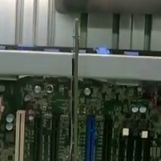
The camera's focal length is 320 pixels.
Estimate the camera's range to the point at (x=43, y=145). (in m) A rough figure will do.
About 0.37 m.

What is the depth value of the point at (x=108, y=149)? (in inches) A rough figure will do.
About 15 in.

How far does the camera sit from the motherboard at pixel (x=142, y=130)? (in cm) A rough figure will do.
About 37 cm.

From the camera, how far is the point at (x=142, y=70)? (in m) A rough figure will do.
About 0.23 m.

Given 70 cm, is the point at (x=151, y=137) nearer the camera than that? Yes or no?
Yes.

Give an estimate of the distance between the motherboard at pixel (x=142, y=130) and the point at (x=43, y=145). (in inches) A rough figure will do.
About 5 in.

